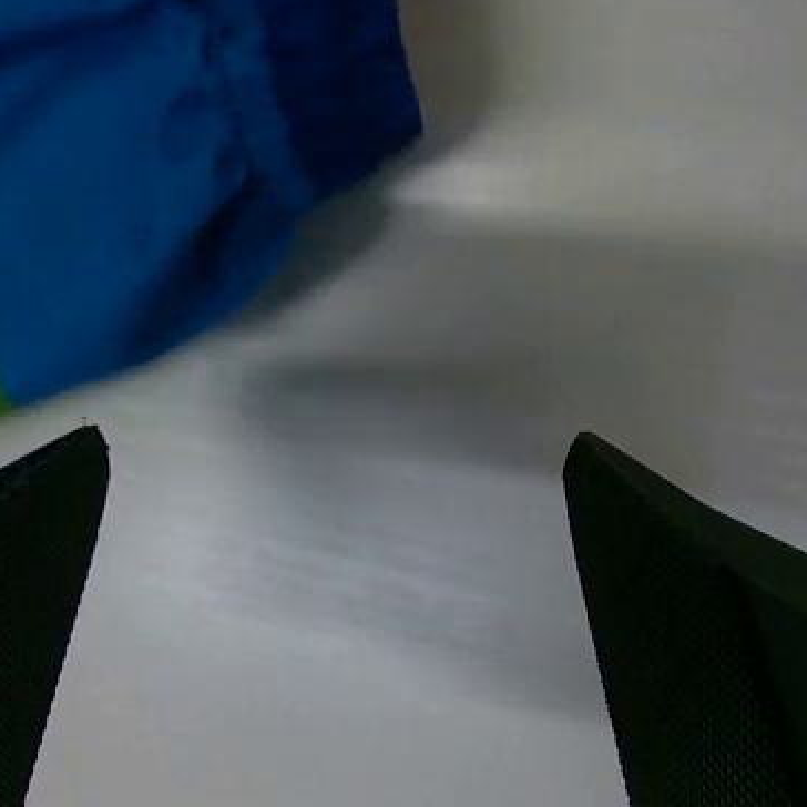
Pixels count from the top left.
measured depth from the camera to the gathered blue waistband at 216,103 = 12.2 cm
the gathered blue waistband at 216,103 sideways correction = 1.6 cm left
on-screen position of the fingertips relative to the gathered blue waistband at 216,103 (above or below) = below
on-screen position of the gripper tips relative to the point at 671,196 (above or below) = below
